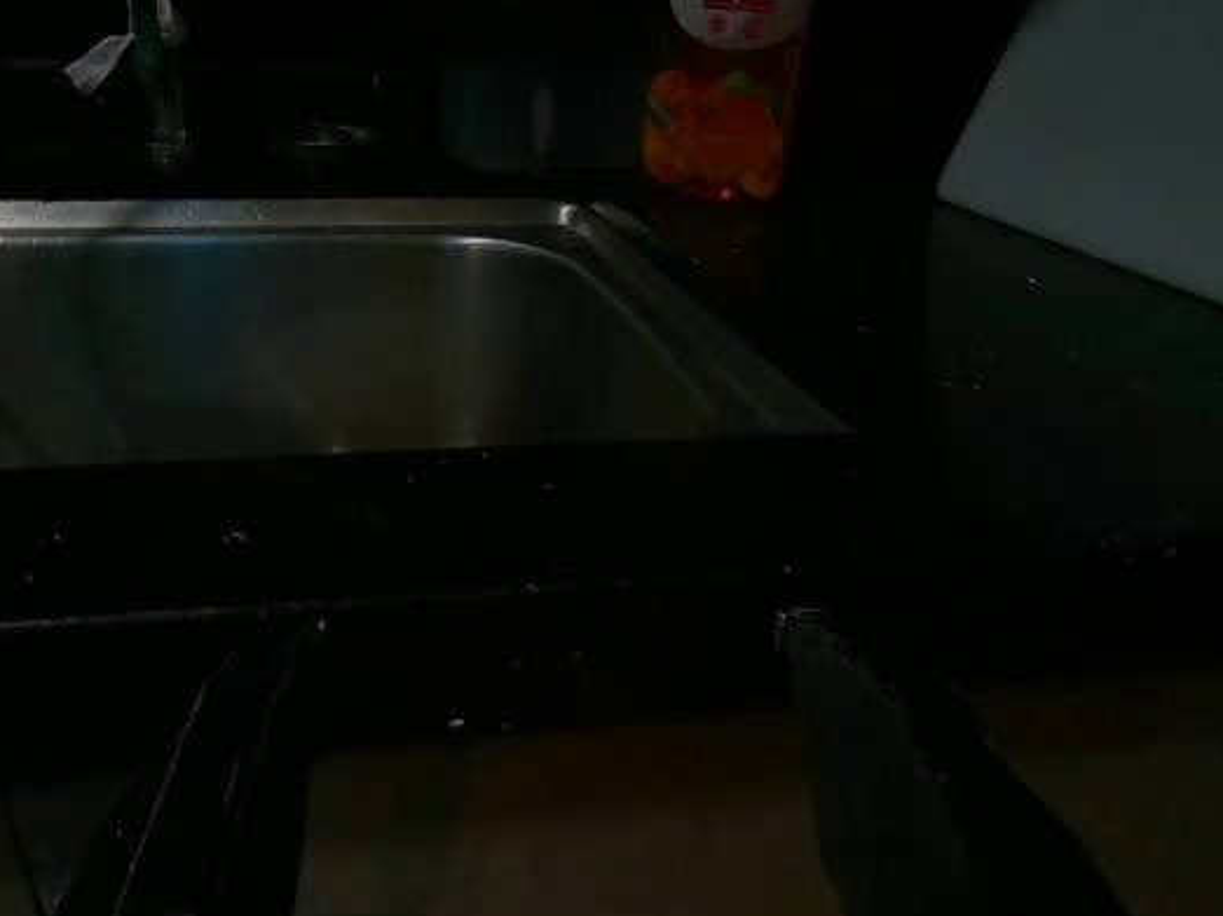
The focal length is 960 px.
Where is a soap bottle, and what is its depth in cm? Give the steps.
Location: (720, 108)
Edge pixels: (663, 63), (795, 84)
Size in the image = √((795 − 663)² + (84 − 63)²) = 134 px
Physical size ≈ 7.9 cm
Distance = focal length × physical size / size in the image = 960 × 7.9 / 134 = 56.6 cm
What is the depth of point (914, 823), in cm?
8.0
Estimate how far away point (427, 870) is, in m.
0.305
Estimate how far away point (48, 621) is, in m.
0.208
